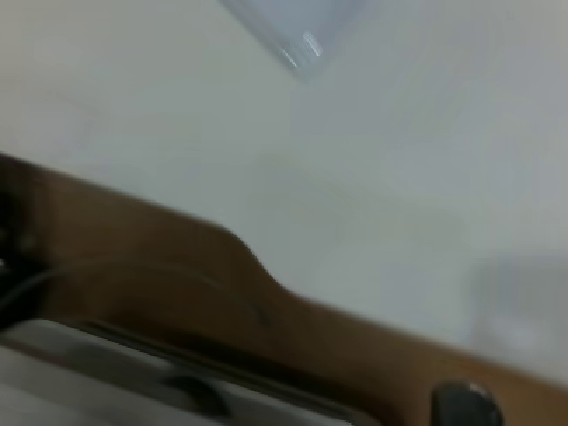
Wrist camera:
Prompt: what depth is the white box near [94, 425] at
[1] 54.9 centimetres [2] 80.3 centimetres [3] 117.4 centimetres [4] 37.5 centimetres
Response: 2

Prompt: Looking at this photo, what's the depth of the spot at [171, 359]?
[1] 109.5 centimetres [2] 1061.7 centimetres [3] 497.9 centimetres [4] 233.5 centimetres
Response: 1

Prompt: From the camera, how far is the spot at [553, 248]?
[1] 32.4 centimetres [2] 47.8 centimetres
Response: 2

